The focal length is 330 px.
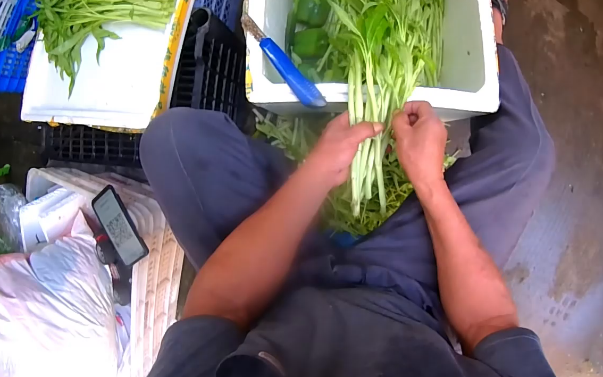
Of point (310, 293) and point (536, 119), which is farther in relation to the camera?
point (536, 119)

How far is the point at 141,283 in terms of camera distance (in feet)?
2.14

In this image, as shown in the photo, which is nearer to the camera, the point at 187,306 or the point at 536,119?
the point at 187,306

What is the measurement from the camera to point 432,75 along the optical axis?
2.319 feet

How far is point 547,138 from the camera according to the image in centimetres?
41.8

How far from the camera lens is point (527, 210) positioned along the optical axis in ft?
1.43

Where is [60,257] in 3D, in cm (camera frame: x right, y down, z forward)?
(-54.7, 14.6, 57.6)

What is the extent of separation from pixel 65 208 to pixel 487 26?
38.40 inches

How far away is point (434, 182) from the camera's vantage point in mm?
415

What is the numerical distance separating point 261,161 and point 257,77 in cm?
15.0

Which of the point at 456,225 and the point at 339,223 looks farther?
the point at 339,223

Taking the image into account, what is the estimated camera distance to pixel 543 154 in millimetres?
412

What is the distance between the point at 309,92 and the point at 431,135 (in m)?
0.21

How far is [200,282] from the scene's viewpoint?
360 millimetres

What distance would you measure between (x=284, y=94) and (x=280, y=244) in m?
0.26

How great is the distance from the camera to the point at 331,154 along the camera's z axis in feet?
1.50

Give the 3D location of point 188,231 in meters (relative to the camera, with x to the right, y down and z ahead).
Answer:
(-0.159, 0.059, 0.435)

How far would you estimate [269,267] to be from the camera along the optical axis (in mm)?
380

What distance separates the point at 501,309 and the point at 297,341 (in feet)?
0.91

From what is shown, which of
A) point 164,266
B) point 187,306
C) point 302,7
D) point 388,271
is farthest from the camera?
point 164,266

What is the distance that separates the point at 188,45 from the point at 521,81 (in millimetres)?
664

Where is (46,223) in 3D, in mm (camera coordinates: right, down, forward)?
(-622, 75, 613)

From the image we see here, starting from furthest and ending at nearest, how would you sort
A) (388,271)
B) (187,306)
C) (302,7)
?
(302,7) → (388,271) → (187,306)
